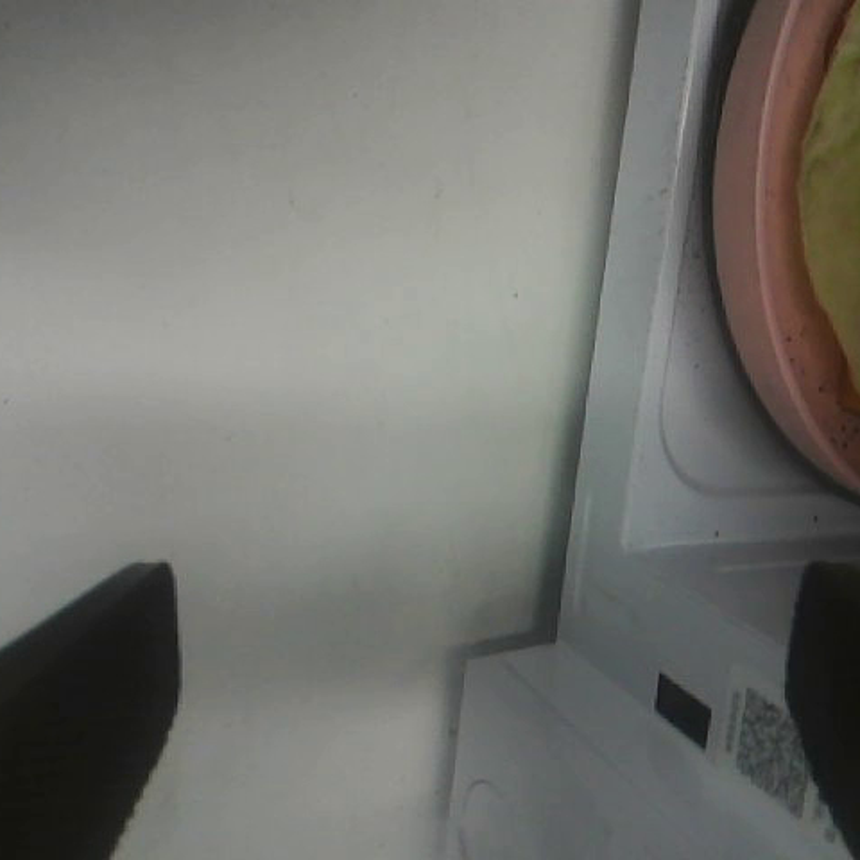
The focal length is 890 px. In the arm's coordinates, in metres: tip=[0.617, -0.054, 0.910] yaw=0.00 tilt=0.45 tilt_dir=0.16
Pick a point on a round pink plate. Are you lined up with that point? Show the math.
Round pink plate: at (769, 144)
Spot straight below the gripper: (234, 353)
Gap right in the picture ≈ 0.137 m
Gap up in the picture ≈ 0.061 m
Picture right, in the arm's axes = (cos(yaw), sin(yaw)) = (cos(0.00), sin(0.00)) = (1.000, 0.000)
Picture up, in the arm's axes = (-sin(yaw), cos(yaw)) = (0.000, 1.000)
Move = gap right * picture right + gap up * picture up = 0.137 * (1.000, 0.000) + 0.061 * (0.000, 1.000) = (0.137, 0.061) m
New position = tip + move = (0.617, -0.054) + (0.137, 0.061) = (0.754, 0.007) m
Length of the move = sqrt(0.137^2 + 0.061^2) = 0.150 m
Lined up (within 0.02 m)? 0.150 >= 0.02, so no
